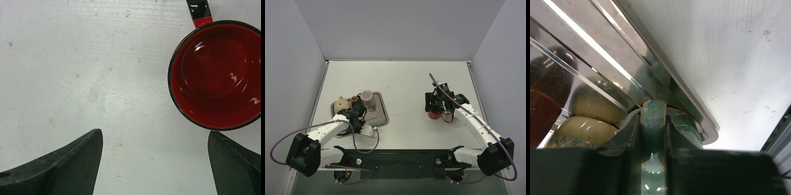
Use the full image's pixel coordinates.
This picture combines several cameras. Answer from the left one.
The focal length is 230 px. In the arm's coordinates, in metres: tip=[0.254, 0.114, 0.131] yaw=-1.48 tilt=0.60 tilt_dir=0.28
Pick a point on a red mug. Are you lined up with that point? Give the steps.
Red mug: at (225, 73)
Spot straight below the gripper: (170, 91)
Offset right in the image ≈ 0.061 m
Offset up in the image ≈ 0.025 m
Image right, in the arm's axes = (cos(yaw), sin(yaw)) = (cos(-1.48), sin(-1.48)) = (0.091, -0.996)
Image up, in the arm's axes = (-sin(yaw), cos(yaw)) = (0.996, 0.091)
Move = offset right · image right + offset up · image up = 0.061 · (0.091, -0.996) + 0.025 · (0.996, 0.091) = (0.030, -0.058) m
New position = tip + move = (0.254, 0.114) + (0.030, -0.058) = (0.284, 0.056) m
Distance to move = √(0.030² + (-0.058)²) = 0.065 m
Lined up (within 0.02 m)? 0.065 ≥ 0.02, so no
